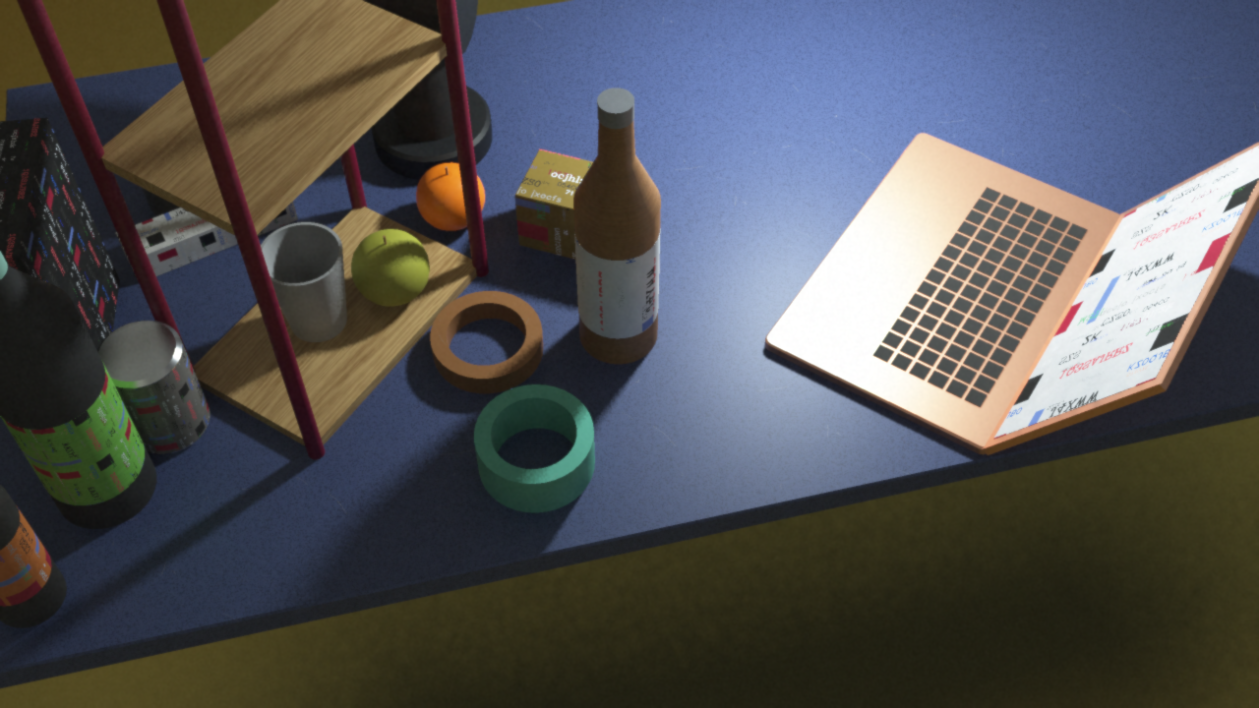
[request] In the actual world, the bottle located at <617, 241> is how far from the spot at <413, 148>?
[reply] 0.36 metres.
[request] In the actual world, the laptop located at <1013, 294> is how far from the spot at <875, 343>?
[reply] 0.15 metres.
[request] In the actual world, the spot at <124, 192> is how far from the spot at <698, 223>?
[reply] 0.61 metres.
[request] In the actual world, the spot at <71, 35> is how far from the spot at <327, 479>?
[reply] 1.65 metres.
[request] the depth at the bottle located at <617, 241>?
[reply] 1.20 metres.
